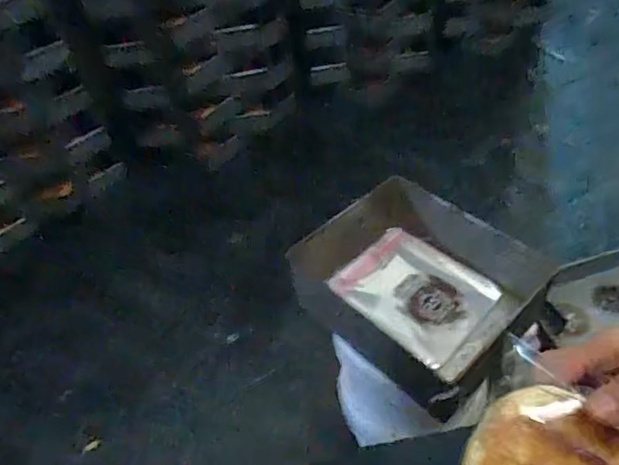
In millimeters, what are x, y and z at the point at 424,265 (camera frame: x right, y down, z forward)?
(161, 46, 712)

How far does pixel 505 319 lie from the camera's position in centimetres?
63.7

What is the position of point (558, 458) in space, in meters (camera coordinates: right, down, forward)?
(0.142, 0.128, 0.285)

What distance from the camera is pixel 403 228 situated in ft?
2.45

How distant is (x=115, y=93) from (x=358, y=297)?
0.38 meters

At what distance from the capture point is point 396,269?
0.71 meters

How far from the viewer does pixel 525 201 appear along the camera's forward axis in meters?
0.57

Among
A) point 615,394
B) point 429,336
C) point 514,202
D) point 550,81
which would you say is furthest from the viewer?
point 429,336

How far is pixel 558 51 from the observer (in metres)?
0.40

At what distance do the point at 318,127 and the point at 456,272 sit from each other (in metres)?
0.28

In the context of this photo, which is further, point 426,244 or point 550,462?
point 426,244

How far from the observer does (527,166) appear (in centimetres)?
53.6

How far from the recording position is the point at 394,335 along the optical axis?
0.64 metres

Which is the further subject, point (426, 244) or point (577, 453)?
point (426, 244)

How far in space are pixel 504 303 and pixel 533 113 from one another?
0.884 feet

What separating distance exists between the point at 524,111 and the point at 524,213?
14.6 cm

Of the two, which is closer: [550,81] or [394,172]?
[550,81]

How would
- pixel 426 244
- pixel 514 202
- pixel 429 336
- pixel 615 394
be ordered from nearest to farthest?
1. pixel 615 394
2. pixel 514 202
3. pixel 429 336
4. pixel 426 244

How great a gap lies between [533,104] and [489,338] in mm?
296

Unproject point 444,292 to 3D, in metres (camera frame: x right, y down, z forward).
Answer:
(0.181, 0.080, 0.679)

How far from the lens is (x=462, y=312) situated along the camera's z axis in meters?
0.66

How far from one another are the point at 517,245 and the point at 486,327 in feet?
0.36

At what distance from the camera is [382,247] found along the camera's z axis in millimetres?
741
